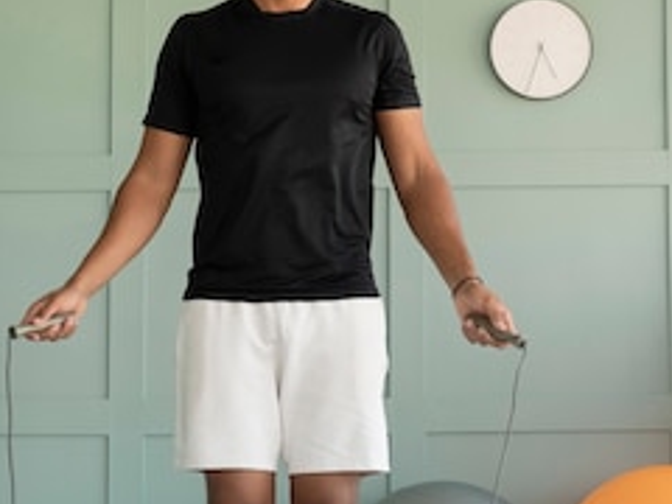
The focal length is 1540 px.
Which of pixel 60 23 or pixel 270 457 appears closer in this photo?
pixel 270 457

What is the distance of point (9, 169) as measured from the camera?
4220 millimetres

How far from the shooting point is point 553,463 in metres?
4.02

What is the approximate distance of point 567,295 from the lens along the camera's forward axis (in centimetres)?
408

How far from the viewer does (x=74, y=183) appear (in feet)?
13.8

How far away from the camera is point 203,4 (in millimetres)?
4254

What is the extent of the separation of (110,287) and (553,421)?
1225mm

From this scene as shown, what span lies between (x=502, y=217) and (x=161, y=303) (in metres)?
0.94

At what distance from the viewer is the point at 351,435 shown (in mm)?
2590

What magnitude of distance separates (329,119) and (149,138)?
1.09ft

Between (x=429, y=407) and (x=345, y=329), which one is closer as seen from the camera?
(x=345, y=329)

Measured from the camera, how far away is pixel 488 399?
405 cm

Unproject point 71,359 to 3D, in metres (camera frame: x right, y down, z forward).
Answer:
(-0.70, 0.29, 4.17)

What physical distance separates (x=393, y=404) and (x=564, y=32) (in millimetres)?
1096

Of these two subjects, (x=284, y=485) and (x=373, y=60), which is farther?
(x=284, y=485)

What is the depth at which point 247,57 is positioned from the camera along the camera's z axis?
267cm

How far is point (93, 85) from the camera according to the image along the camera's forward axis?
167 inches

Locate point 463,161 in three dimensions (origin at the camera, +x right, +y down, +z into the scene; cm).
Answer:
(34, -24, 413)

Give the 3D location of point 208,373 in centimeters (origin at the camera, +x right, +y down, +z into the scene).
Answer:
(-21, 20, 260)

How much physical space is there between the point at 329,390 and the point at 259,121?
0.47 meters

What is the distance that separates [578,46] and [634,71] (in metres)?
0.17
